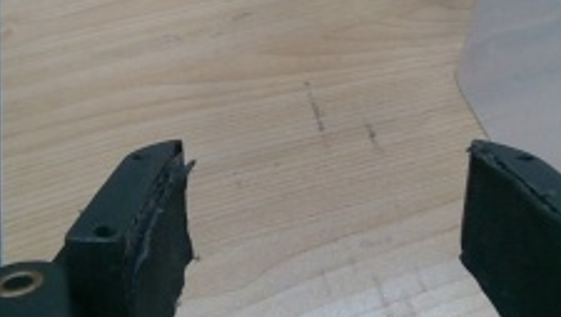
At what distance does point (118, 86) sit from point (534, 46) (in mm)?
190

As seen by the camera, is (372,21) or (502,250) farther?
(372,21)

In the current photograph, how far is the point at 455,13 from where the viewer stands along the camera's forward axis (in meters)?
0.28

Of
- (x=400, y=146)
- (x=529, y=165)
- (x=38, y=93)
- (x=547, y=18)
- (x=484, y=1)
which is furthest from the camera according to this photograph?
(x=38, y=93)

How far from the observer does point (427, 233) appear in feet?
0.72

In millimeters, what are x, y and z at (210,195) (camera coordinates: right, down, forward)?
(-31, 16, 237)

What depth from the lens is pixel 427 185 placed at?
0.23 meters

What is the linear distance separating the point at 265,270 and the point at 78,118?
0.12 meters

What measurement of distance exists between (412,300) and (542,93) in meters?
0.09

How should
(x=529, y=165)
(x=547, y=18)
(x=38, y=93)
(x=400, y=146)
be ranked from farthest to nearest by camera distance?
(x=38, y=93) → (x=400, y=146) → (x=547, y=18) → (x=529, y=165)

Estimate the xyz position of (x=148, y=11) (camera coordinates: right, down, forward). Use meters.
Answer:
(-0.073, -0.082, 0.298)

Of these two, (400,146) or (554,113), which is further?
(400,146)

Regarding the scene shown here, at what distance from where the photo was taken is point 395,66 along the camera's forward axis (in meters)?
0.27

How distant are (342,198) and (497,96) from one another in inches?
3.01

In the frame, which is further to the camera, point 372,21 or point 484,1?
point 372,21

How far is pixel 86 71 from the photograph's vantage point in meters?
0.28

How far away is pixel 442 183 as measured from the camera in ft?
0.76

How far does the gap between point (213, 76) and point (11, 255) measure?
0.405ft

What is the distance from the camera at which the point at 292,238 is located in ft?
0.73

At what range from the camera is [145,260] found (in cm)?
7.9

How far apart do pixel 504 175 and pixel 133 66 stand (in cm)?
22.5

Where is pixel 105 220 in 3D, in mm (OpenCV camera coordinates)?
(-24, 9, 76)

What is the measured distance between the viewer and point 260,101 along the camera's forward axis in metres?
0.26
